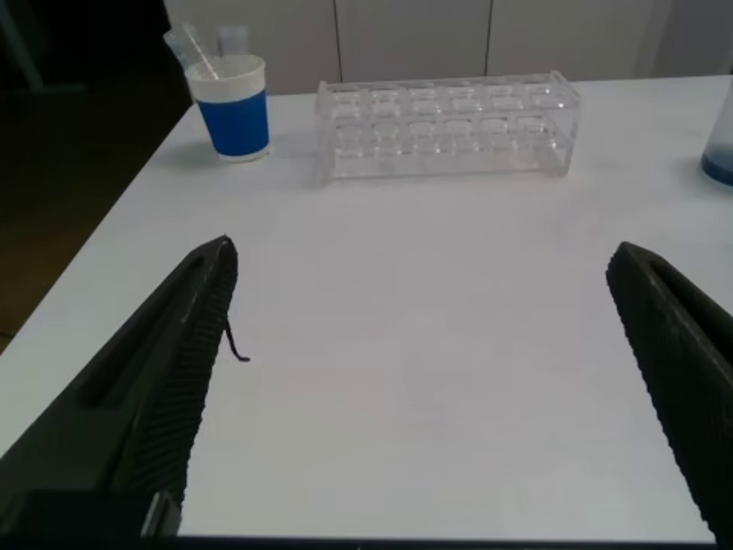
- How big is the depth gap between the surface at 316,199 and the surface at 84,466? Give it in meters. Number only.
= 0.40
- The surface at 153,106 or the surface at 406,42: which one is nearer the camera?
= surface at 406,42
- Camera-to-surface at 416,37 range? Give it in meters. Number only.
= 1.27
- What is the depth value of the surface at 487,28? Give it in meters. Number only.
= 1.26
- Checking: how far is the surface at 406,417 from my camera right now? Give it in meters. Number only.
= 0.28
